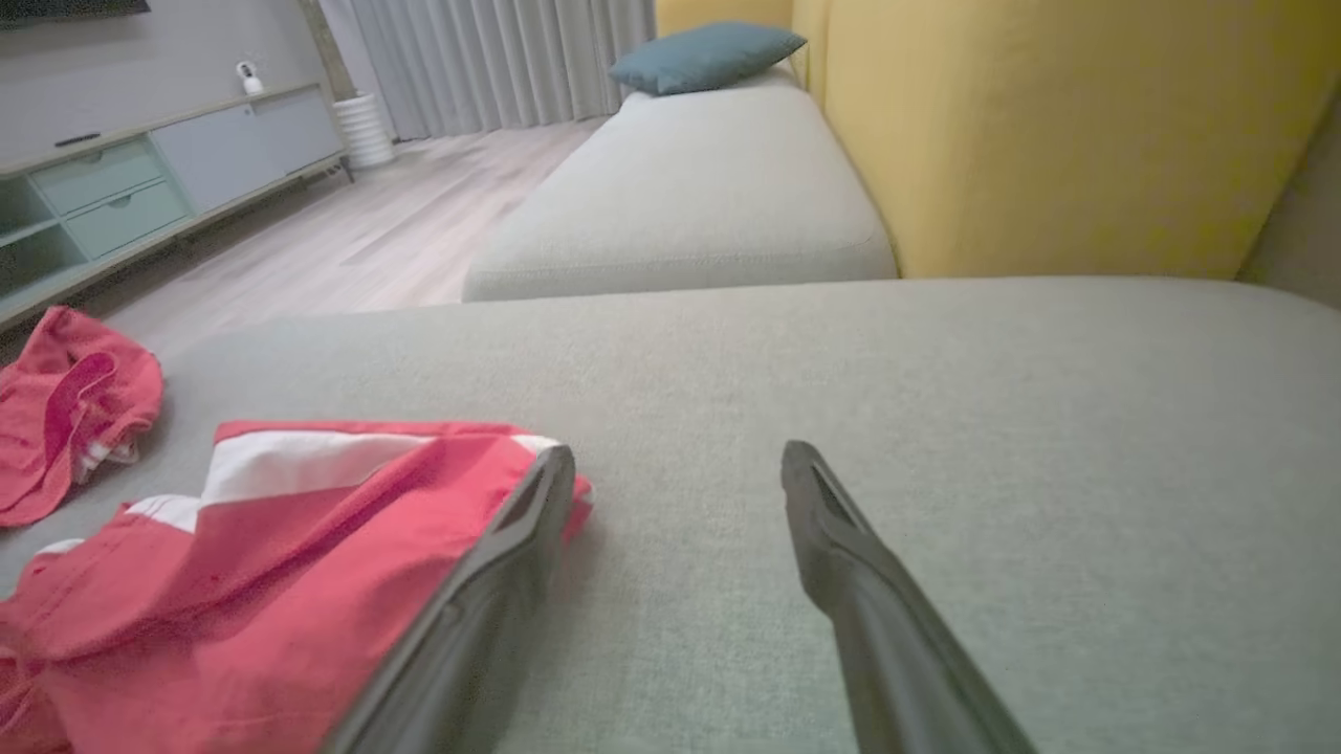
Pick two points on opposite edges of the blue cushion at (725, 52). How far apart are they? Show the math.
Actual size ≈ 53.5 cm
Edges: (620, 82), (794, 33)
Size in pixels = √((794 - 620)² + (82 - 33)²) = 181 px
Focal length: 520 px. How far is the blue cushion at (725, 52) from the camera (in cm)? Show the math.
Depth = focal length × actual size / size in pixels = 520 × 53.5 / 181 = 153.7 cm
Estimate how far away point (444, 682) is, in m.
0.061
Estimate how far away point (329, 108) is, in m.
2.578
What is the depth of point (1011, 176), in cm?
46.2
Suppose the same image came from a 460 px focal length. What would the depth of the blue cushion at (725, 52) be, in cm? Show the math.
Depth = focal length × actual size / size in pixels = 460 × 53.5 / 181 = 136.0 cm
